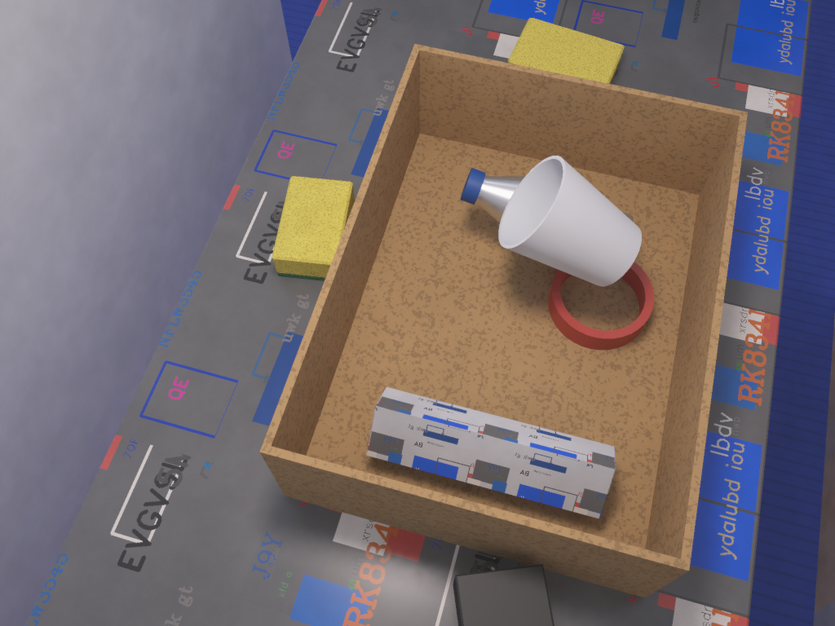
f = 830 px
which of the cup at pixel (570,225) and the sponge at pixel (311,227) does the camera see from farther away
The sponge.

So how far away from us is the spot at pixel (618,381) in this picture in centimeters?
73.0 centimetres.

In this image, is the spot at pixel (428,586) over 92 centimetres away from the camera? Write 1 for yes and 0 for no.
0

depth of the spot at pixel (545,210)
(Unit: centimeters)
70.2 centimetres.

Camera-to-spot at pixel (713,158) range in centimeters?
77.0 centimetres.

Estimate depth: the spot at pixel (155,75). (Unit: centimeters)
94.8 centimetres.

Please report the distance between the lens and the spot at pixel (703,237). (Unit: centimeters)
74.4 centimetres.

